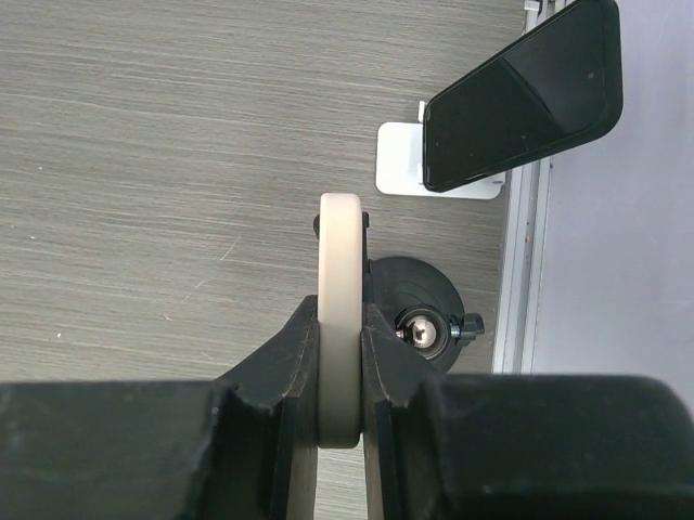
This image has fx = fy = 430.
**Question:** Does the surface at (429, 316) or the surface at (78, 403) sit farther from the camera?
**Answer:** the surface at (429, 316)

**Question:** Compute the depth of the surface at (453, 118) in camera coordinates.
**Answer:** 29.9 cm

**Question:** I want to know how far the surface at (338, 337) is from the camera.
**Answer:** 11.3 cm

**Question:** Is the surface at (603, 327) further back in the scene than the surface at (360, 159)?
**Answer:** no

